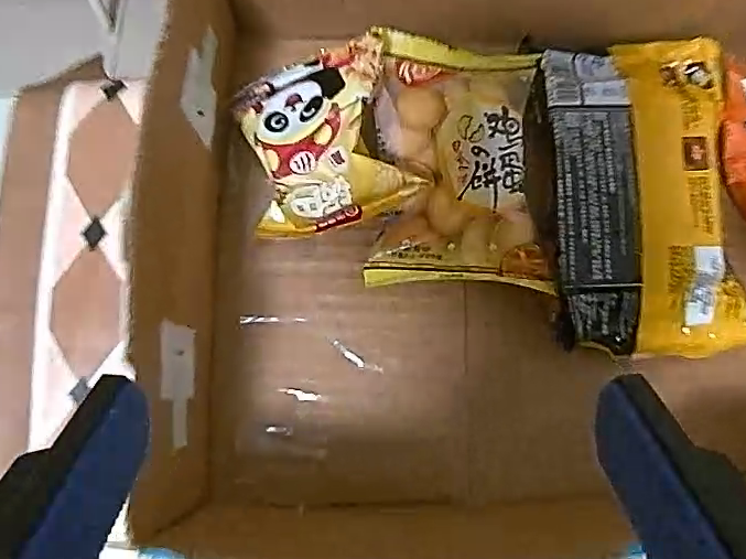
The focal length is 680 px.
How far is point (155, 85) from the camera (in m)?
0.230
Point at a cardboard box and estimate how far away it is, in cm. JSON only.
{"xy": [330, 420], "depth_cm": 29.1}
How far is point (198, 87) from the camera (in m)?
0.276
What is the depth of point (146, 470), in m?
0.205
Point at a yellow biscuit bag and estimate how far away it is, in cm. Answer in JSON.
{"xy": [446, 107], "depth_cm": 29.1}
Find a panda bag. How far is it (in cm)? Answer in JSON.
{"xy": [299, 117], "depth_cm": 28.8}
